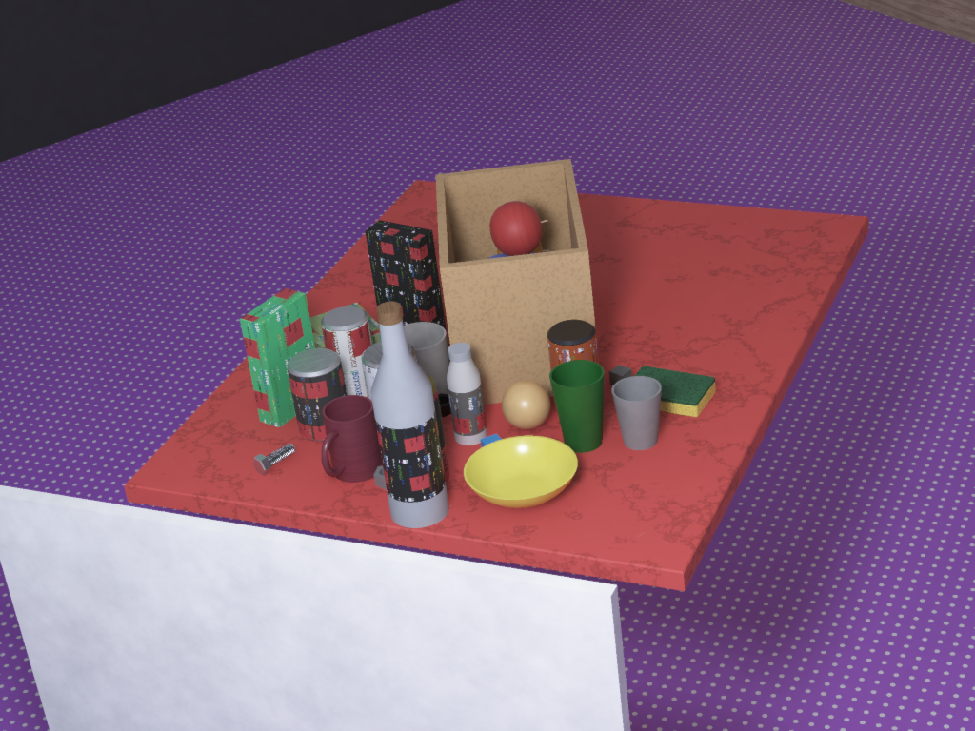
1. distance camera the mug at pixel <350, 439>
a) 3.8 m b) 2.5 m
b)
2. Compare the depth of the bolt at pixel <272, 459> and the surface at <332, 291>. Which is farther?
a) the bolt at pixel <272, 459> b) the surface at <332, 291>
b)
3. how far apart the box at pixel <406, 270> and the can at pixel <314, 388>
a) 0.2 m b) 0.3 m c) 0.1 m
b)
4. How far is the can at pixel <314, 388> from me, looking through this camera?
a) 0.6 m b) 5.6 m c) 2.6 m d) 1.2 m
c)
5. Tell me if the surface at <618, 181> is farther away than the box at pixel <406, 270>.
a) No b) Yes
b)
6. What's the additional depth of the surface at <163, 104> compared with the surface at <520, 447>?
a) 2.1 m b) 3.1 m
b)
